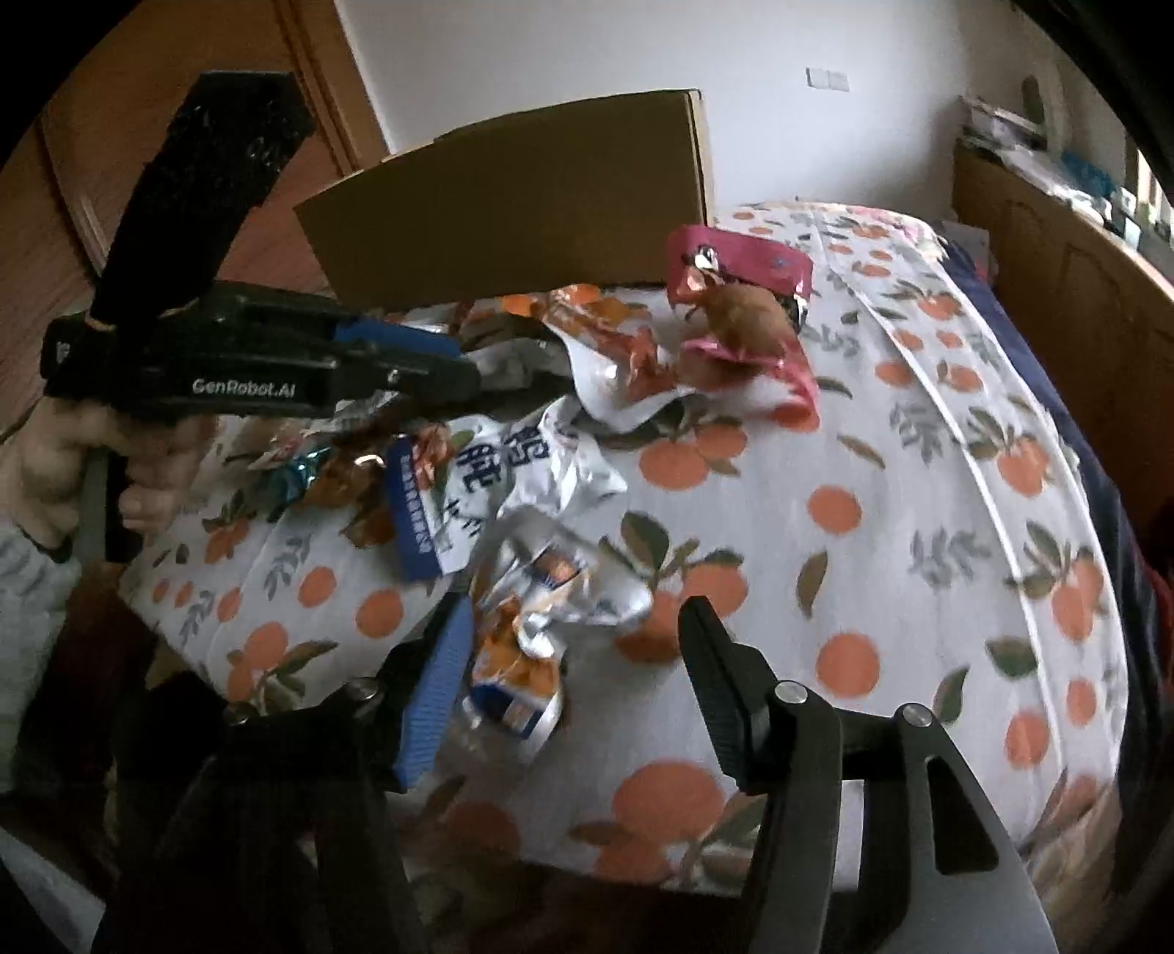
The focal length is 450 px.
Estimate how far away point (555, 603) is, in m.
0.118
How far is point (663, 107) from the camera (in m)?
0.168
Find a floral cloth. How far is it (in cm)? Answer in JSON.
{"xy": [899, 541], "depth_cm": 12.4}
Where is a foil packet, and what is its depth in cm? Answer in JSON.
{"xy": [458, 475], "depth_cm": 16.6}
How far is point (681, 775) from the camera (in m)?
0.098
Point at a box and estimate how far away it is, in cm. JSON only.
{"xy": [552, 197], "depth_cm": 22.8}
